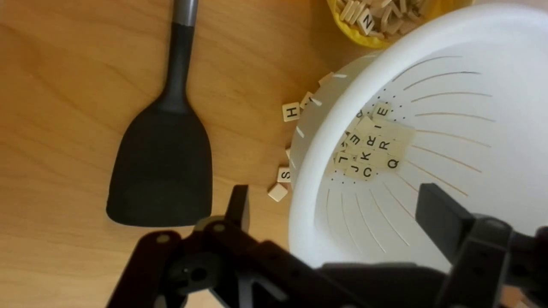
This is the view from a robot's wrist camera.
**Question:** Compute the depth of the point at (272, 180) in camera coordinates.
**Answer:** 14.6in

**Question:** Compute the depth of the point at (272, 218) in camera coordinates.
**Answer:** 15.4in

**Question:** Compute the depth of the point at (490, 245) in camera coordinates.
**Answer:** 3.8in

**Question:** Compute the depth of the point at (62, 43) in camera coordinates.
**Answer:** 10.4in

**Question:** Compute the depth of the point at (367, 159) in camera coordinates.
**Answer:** 14.9in

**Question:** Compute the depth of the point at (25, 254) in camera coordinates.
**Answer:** 12.7in

